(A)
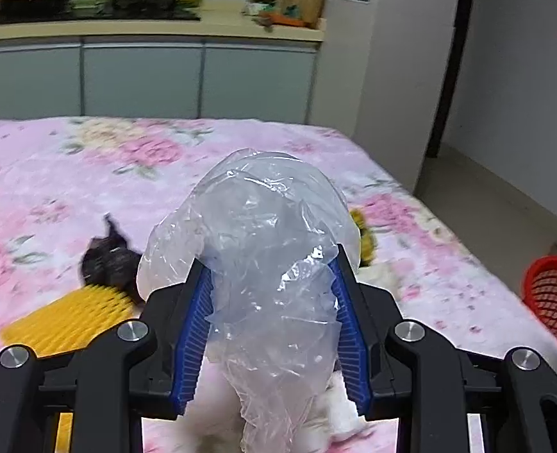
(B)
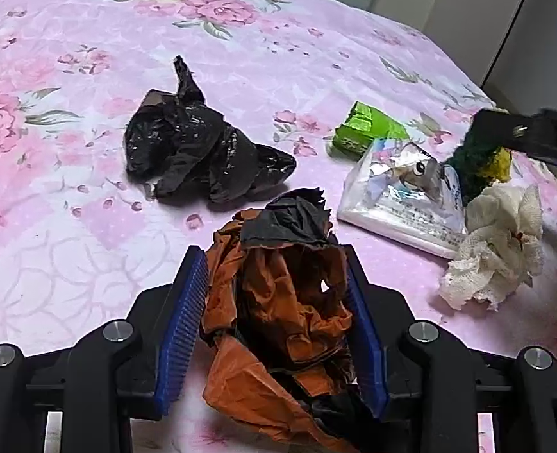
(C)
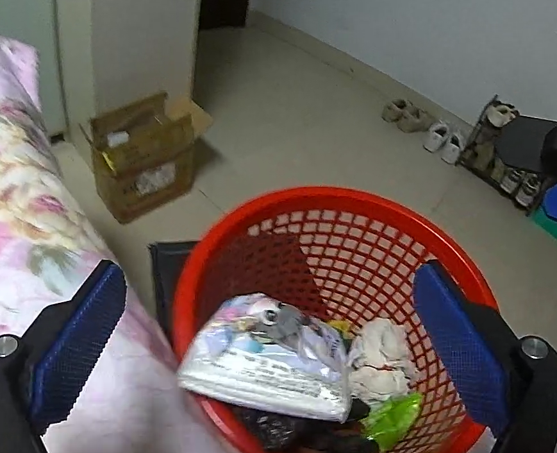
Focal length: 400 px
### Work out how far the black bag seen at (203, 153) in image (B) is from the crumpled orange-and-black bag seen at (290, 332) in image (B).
9 cm

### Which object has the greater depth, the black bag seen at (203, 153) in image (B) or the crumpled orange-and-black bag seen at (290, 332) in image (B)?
the black bag

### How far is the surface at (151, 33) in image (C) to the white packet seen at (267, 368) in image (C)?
97 cm

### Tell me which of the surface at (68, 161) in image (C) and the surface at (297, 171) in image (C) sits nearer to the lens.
the surface at (68, 161) in image (C)

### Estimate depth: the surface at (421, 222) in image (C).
28 cm

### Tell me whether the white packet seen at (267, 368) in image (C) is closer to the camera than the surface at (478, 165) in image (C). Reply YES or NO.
YES

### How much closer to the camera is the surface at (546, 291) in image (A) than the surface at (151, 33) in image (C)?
46 cm

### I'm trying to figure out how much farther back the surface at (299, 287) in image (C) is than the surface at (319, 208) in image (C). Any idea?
6 cm

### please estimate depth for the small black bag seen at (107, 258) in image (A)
25 cm

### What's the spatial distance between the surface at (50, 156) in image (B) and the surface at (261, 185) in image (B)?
11 cm

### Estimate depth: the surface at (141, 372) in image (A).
7 cm

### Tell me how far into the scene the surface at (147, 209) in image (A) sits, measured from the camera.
37 cm

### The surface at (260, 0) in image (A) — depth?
145 cm

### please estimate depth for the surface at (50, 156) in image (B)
18 cm

